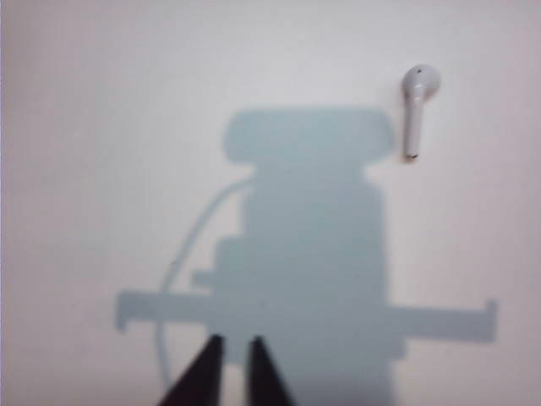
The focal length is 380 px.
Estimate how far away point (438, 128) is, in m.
0.191
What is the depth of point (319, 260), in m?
0.195
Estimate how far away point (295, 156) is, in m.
0.200
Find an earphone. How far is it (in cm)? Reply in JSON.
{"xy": [416, 105], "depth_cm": 19.1}
